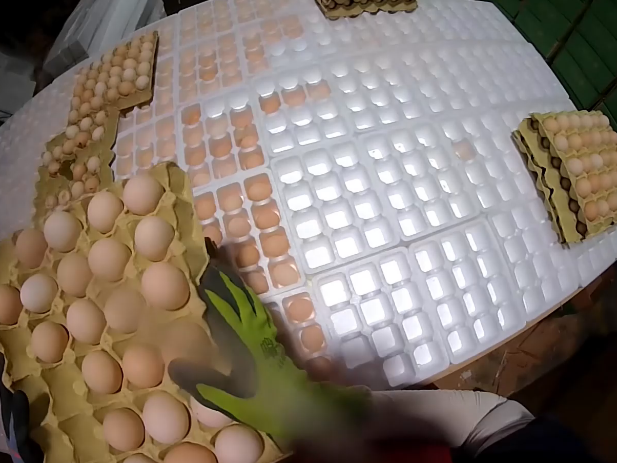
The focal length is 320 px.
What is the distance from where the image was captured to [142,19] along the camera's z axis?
1.744m

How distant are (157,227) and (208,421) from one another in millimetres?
167

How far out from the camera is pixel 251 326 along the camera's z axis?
9.53 inches

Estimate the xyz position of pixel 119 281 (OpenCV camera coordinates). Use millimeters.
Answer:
(-178, 46, 254)

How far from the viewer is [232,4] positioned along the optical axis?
2.535ft

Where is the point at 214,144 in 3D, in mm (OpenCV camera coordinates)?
(-206, -188, 643)

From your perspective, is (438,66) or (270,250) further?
(438,66)

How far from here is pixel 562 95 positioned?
65.0 centimetres

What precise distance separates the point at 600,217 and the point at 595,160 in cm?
13.1

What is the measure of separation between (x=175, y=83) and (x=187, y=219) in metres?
0.584

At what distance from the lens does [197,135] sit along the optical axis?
64.1 cm

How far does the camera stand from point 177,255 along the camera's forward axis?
24.8 cm

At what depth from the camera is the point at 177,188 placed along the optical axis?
303mm

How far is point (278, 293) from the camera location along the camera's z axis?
53.0 centimetres

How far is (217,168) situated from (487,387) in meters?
1.419

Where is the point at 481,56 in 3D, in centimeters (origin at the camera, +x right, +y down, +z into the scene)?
(47.7, -50.6, 69.2)

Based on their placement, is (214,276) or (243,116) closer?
(214,276)

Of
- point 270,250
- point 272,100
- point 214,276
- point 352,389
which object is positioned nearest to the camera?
point 352,389

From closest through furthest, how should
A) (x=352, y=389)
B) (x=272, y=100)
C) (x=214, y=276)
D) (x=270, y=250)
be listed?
1. (x=352, y=389)
2. (x=214, y=276)
3. (x=270, y=250)
4. (x=272, y=100)

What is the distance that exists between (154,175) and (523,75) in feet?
3.113

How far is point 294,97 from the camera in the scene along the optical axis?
660 millimetres

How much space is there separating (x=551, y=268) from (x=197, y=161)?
793 millimetres

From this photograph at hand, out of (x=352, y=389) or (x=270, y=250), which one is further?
(x=270, y=250)
